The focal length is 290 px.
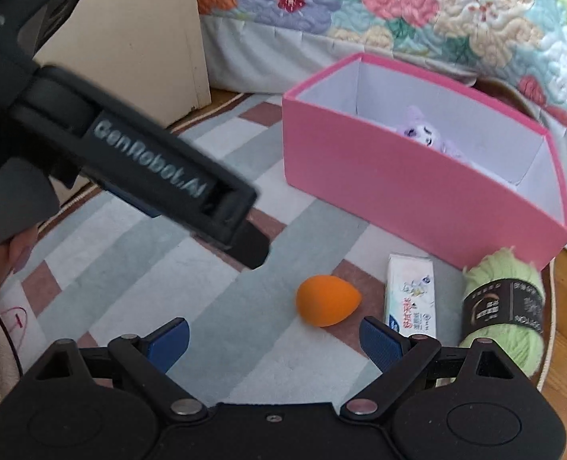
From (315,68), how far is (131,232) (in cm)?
36.2

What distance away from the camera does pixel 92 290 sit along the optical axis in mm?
234

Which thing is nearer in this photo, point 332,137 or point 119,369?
point 119,369

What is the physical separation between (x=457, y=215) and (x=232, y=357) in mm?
209

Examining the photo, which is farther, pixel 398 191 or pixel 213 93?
pixel 213 93

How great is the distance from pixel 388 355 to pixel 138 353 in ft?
0.27

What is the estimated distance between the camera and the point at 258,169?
34.1cm

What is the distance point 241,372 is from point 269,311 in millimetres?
53

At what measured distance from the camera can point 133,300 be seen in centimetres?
22.9

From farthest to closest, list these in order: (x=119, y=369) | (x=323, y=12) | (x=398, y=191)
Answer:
(x=323, y=12)
(x=398, y=191)
(x=119, y=369)

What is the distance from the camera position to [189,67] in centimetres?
39.6

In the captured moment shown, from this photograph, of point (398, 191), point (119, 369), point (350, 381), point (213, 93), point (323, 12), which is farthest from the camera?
point (213, 93)

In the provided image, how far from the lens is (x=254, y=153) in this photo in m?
0.36

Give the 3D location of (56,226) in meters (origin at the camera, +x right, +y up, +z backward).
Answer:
(-0.275, 0.010, -0.285)

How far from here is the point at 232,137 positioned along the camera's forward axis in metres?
0.39

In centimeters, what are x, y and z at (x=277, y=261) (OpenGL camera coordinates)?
(-0.5, -2.7, -25.8)

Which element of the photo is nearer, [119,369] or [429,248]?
[119,369]

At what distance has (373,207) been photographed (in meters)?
0.27

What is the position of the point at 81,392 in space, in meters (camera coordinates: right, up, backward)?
(-0.047, -0.037, -0.049)

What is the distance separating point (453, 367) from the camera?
0.08 metres

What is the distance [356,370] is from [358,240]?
0.398 feet

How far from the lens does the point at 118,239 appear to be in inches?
10.75

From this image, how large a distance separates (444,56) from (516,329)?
0.37 metres
